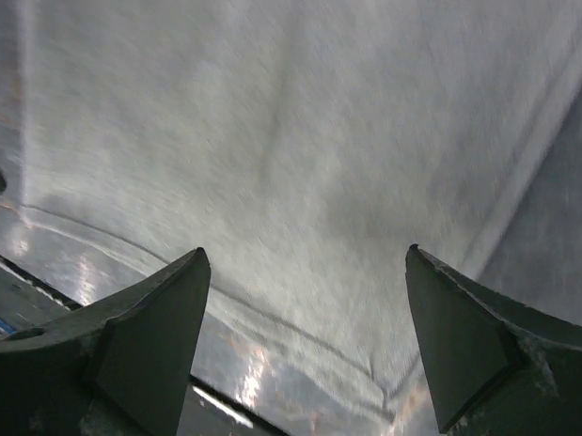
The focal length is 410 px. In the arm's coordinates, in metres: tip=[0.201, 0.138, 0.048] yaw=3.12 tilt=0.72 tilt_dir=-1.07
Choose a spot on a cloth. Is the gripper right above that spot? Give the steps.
Cloth: at (300, 128)
Where the gripper would land: (344, 225)
Offset right in the image ≈ -0.022 m
Offset up in the image ≈ 0.043 m
Image right, in the arm's axes = (cos(yaw), sin(yaw)) = (cos(3.12), sin(3.12)) = (-1.000, 0.022)
Image up, in the arm's axes = (-sin(yaw), cos(yaw)) = (-0.022, -1.000)
Move = offset right × image right + offset up × image up = -0.022 × (-1.000, 0.022) + 0.043 × (-0.022, -1.000) = (0.021, -0.043) m
New position = tip + move = (0.201, 0.138) + (0.021, -0.043) = (0.222, 0.095) m
Length of the move = √(0.021² + (-0.043)²) = 0.048 m
Lined up (within 0.02 m)? 0.048 ≥ 0.02, so no
